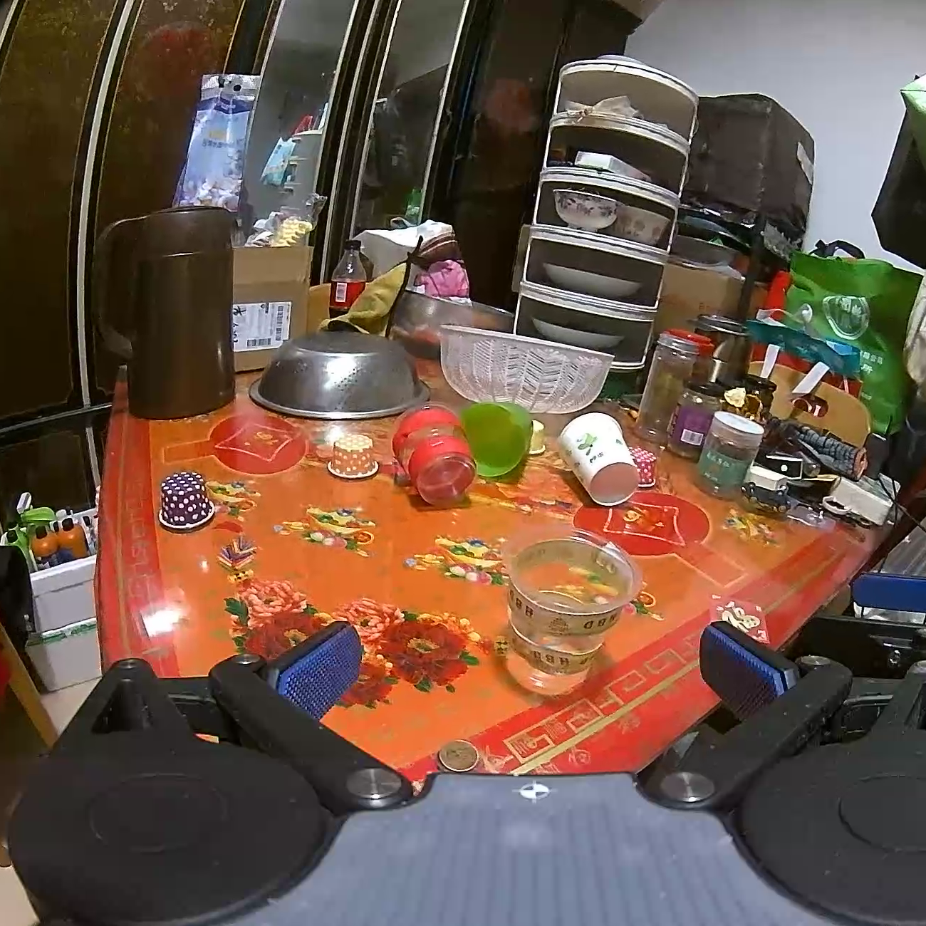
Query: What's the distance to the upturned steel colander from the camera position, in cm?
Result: 61.4 cm.
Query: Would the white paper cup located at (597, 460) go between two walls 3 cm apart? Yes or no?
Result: No.
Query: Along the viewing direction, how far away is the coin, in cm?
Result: 24.0 cm.
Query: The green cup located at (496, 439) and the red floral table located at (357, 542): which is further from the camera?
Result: The green cup.
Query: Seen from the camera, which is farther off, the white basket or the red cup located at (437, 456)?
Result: The white basket.
